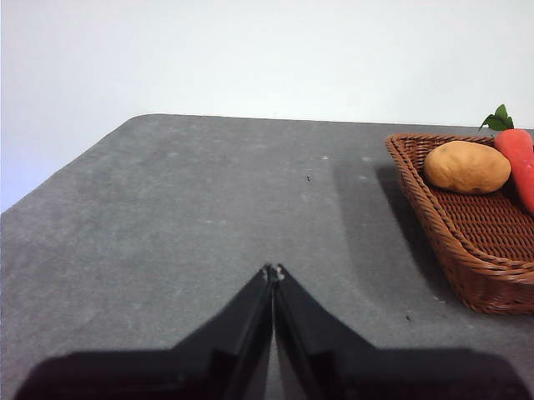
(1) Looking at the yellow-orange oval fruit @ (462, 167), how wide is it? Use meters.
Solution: 0.060 meters.
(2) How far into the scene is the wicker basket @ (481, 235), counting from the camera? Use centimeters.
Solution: 37.8 centimeters.
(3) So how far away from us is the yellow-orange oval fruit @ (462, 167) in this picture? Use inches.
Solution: 17.0 inches.
